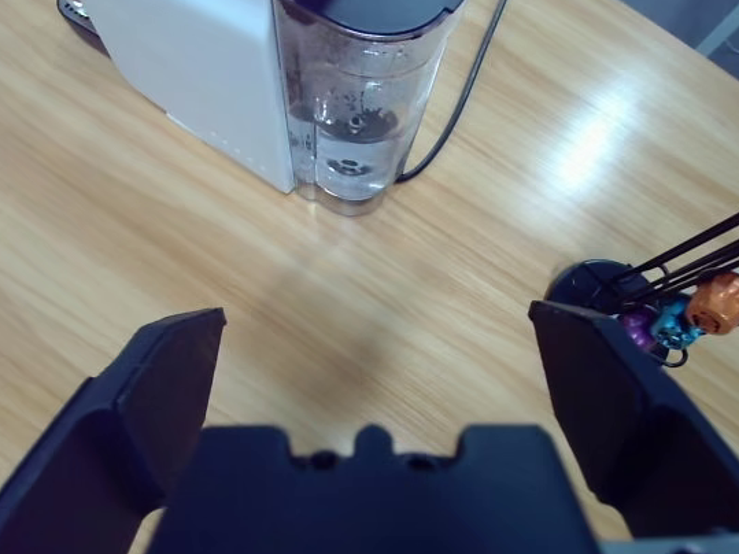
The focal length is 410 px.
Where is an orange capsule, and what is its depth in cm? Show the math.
Position in the image: (724, 300)
Endpoints: (709, 279), (738, 324)
Apparent size = sqrt((738 - 709)**2 + (324 - 279)**2) = 54 px
Actual size ~ 2.8 cm
Depth = focal length * actual size / apparent size = 410 * 2.8 / 54 = 21.3 cm
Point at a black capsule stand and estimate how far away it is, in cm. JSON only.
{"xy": [609, 287], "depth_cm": 34.2}
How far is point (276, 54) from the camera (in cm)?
21.1
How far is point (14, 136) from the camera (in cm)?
32.4
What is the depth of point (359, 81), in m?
0.207
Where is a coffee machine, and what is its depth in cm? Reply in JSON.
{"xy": [303, 78], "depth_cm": 21.8}
